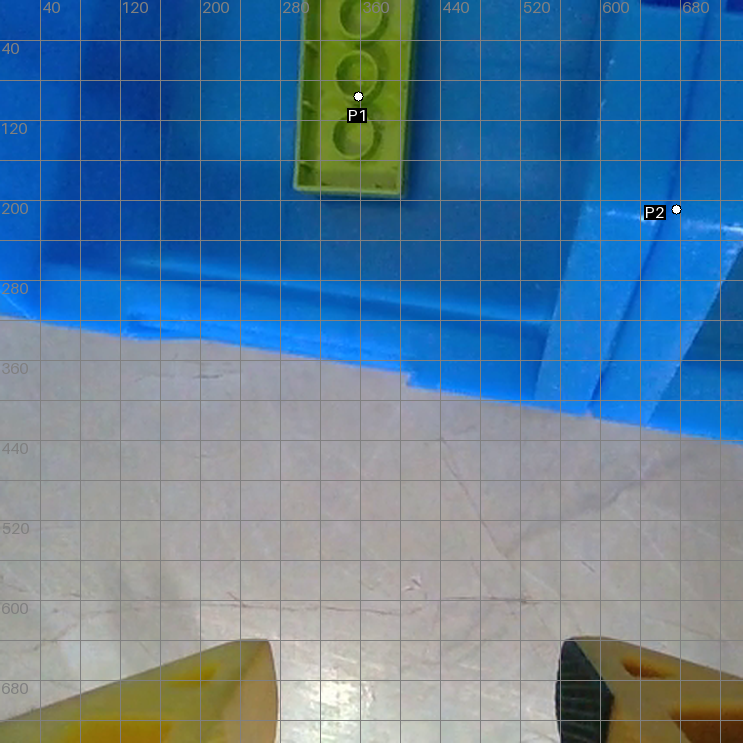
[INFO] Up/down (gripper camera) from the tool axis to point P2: up
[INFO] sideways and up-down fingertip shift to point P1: left 1.6 centimetres, up 7.0 centimetres
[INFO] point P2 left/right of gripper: right
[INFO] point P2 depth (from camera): 9.0 centimetres
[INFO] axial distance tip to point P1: 14.1 centimetres
